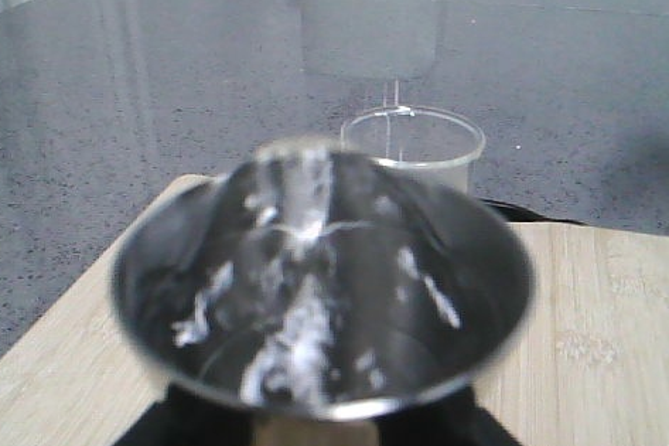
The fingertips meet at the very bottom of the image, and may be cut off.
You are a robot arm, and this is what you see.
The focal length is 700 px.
Relative to the jaws and in their own frame, the jigger at (313, 295) is 0.0 cm left, 2.4 cm up and 0.4 cm forward.
